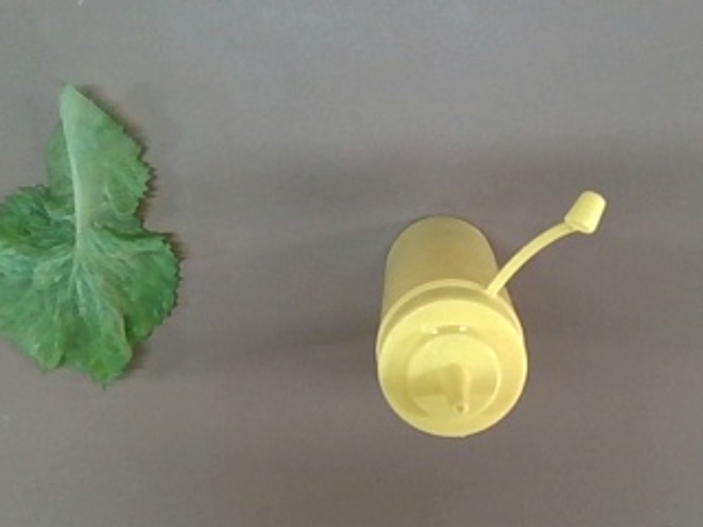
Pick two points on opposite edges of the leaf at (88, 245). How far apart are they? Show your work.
Physical span ~ 11.2 cm
Endpoints: (8, 197), (174, 297)
Span in the image = sqrt((174 - 8)**2 + (297 - 197)**2) = 194 px
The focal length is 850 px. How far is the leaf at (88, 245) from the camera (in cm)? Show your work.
Distance = focal length * physical span / span in the image = 850 * 11.2 / 194 = 49.1 cm
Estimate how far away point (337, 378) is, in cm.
52.9
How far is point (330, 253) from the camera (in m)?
0.504
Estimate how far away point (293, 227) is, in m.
0.500
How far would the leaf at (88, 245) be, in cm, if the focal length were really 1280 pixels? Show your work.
Distance = focal length * physical span / span in the image = 1280 * 11.2 / 194 = 73.9 cm
